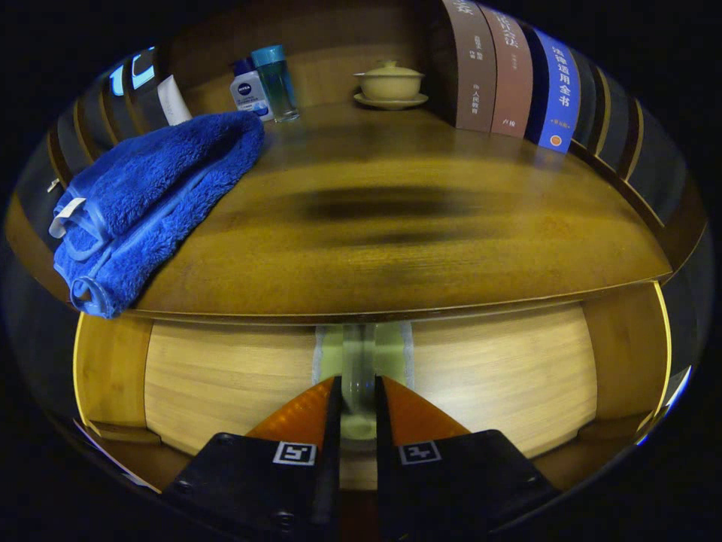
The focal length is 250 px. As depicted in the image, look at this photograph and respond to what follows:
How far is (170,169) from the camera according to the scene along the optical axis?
0.098m

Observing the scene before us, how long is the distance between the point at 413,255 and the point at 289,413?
0.094m

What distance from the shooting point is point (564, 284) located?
0.081 meters

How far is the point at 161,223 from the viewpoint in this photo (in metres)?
0.100

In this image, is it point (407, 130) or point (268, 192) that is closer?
point (268, 192)

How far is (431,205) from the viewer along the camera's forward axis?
0.113 metres

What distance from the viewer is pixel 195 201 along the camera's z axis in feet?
0.390

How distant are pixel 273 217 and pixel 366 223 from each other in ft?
0.160

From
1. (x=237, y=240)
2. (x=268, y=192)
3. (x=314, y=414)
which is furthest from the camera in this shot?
(x=268, y=192)

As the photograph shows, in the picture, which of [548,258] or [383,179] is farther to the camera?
[383,179]

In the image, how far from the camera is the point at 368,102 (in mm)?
215

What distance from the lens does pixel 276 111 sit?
0.736 feet

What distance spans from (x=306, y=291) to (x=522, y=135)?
25.4cm

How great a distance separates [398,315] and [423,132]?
18.1cm

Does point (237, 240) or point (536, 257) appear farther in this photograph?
point (237, 240)

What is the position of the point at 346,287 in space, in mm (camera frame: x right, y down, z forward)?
(-5, 7, 90)

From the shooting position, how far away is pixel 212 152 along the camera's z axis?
4.87 inches

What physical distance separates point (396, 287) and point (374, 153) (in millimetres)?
115

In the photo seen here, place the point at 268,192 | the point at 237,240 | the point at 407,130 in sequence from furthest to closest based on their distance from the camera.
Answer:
1. the point at 407,130
2. the point at 268,192
3. the point at 237,240

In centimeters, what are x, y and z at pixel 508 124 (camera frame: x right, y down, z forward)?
(13.8, -16.1, 16.0)

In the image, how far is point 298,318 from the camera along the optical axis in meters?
0.086

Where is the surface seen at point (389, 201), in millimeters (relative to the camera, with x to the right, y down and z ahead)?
(14, -40, 117)

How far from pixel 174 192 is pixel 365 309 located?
13.4cm
